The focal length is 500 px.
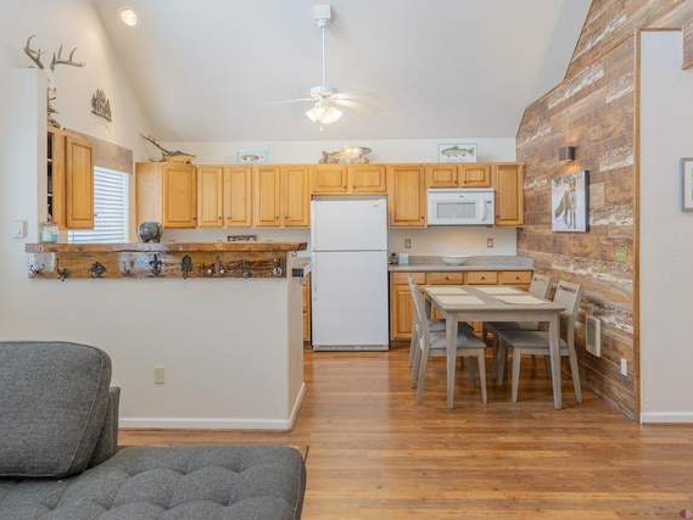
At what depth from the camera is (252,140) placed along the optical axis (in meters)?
6.14

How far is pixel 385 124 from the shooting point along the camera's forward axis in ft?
19.4

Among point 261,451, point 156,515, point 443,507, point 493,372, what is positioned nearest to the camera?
point 156,515

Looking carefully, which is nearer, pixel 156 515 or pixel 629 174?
pixel 156 515

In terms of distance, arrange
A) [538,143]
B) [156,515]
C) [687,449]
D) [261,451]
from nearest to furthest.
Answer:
[156,515], [261,451], [687,449], [538,143]

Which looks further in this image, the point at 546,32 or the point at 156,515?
the point at 546,32

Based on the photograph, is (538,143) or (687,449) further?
(538,143)

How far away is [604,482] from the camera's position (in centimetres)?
253

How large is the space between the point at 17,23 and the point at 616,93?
14.3ft

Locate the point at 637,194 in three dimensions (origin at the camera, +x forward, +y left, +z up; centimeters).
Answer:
(334, -192, 43)

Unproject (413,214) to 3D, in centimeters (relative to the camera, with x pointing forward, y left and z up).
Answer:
(584, -77, 52)

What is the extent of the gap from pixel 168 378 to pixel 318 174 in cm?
322

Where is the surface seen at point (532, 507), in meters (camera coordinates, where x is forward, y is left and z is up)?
(2.30, -0.85, -1.13)

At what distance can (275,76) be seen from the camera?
5.32 metres

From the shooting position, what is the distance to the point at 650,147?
3.33m

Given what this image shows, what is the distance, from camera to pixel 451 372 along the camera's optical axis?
11.8 ft

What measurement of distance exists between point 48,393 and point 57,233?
79.0 inches

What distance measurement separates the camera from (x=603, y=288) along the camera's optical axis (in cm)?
378

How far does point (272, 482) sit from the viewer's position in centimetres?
155

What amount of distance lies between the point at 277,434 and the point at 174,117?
13.5ft

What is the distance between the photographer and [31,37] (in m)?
3.68

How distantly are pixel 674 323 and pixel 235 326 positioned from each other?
9.44ft

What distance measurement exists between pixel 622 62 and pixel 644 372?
211 cm
